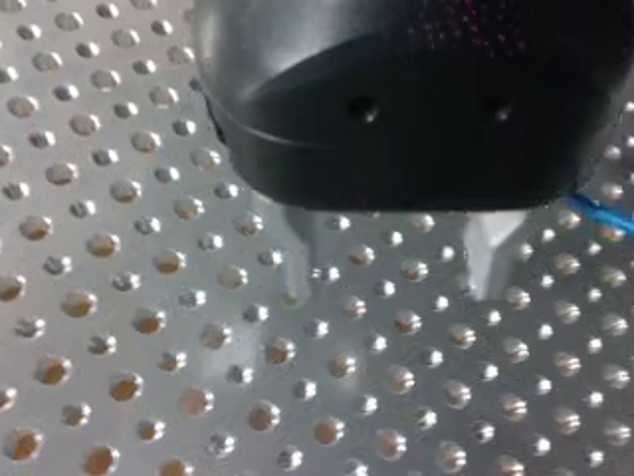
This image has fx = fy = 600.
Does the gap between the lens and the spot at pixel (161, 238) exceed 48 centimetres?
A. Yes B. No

B

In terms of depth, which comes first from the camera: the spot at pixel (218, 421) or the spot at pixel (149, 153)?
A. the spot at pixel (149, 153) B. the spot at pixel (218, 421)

B

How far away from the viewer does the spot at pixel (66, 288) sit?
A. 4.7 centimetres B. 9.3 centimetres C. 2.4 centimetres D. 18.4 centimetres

D

